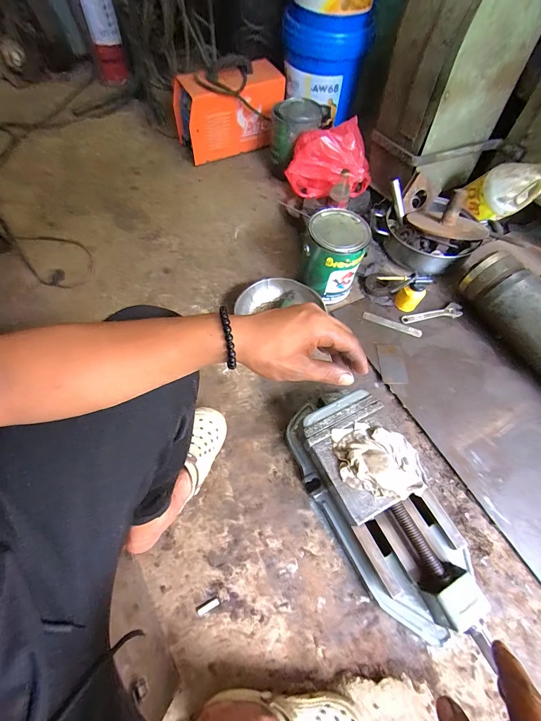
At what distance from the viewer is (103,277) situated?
3.379ft

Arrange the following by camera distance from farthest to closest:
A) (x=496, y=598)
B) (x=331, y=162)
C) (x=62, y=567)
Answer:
1. (x=331, y=162)
2. (x=496, y=598)
3. (x=62, y=567)

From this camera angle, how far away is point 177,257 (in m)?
1.046

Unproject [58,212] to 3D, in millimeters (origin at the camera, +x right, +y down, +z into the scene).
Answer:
(-791, -552, 1170)

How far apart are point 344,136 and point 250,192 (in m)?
0.399

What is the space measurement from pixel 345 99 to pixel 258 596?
5.234 feet

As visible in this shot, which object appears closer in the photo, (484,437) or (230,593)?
(230,593)

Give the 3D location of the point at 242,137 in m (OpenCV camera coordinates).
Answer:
(-0.114, -0.907, 1.277)

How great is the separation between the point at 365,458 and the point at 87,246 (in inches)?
43.91

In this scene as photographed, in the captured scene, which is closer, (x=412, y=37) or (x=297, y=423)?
(x=297, y=423)

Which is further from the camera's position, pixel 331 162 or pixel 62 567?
pixel 331 162

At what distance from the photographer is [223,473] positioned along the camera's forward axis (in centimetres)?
70.9

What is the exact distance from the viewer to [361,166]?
1129mm

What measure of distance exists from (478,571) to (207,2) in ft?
6.734

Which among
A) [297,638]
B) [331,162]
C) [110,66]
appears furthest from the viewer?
[110,66]

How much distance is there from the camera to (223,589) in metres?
0.605

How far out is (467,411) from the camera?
0.802 meters

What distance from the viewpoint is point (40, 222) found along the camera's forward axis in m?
1.156

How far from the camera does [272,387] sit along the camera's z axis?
81.6 cm

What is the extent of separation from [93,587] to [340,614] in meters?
0.504

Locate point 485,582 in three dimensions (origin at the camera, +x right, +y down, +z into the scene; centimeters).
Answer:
(44.1, 45.5, 64.3)

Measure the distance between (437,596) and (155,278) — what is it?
105.4cm

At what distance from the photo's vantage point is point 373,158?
114.9 centimetres
